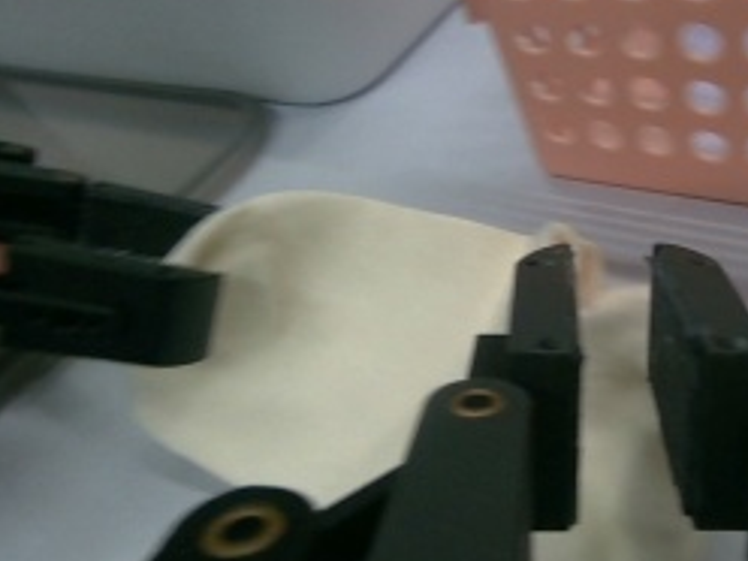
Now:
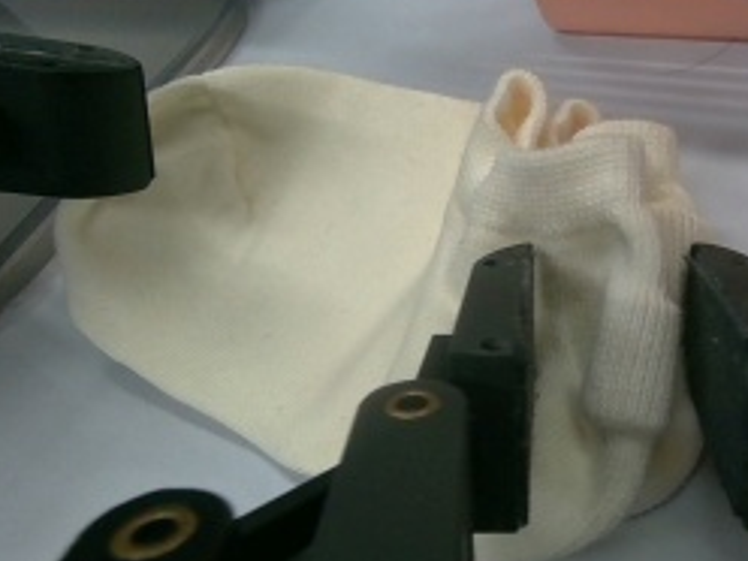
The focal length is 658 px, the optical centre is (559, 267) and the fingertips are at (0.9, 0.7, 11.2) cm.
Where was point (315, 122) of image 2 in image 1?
[345, 240]
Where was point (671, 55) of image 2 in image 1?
[644, 205]
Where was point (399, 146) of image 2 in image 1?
[422, 266]
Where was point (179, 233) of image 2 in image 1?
[223, 336]
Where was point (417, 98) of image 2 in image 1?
[439, 227]
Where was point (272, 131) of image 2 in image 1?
[307, 247]
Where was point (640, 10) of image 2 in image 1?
[621, 168]
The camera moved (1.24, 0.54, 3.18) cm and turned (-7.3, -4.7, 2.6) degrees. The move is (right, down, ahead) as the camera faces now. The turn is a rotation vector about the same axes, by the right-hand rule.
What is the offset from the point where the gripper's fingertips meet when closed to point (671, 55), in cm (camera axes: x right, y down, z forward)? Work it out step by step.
Match in image 1: (644, 205)
Lens distortion: small
Without the rotation = (644, 205) rotated by (7.3, 4.7, -2.6) degrees = (697, 112)
Disparity in y = 112 - 55 = 57 px
Pixels from centre = 112 - 267 = -155 px
Depth = (focal length × move down - pixels from centre × move ahead) / disparity = (658 × 0.54 - (-155) × 3.18) / 57 = (355.32 - (-492.9)) / 57 = 848.22 / 57 = 14.9 cm
Right of the camera = (x - centre x) × depth / focal length = (671 - 559) × 14.9 / 658 = 2.5 cm
Down from the camera = (y - centre y) × depth / focal length = (55 - 267) × 14.9 / 658 = -4.8 cm
From the fingertips = (right, down, depth) - fingertips = (2.5, -4.8, 14.9) - (0.9, 0.7, 11.2) = (1.6, -5.5, 3.7) cm
Would the fingertips close on that exact spot? no
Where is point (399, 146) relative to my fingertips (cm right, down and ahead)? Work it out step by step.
Match in image 1: (422, 266)
Lens distortion: small
Without the rotation = (422, 266) rotated by (7.3, 4.7, -2.6) degrees = (475, 187)
Disparity in x = 475 - 399 = 76 px
Pixels from centre = 475 - 559 = -84 px
Depth = (focal length × move right - pixels from centre × move ahead) / disparity = (658 × 1.24 - (-84) × 3.18) / 76 = (815.92 - (-267.12)) / 76 = 1083.04 / 76 = 14.3 cm
Right of the camera = (x - centre x) × depth / focal length = (399 - 559) × 14.3 / 658 = -3.5 cm
Down from the camera = (y - centre y) × depth / focal length = (146 - 267) × 14.3 / 658 = -2.6 cm
From the fingertips = (right, down, depth) - fingertips = (-3.5, -2.6, 14.3) - (0.9, 0.7, 11.2) = (-4.4, -3.3, 3.1) cm
Would the fingertips close on that exact spot? no
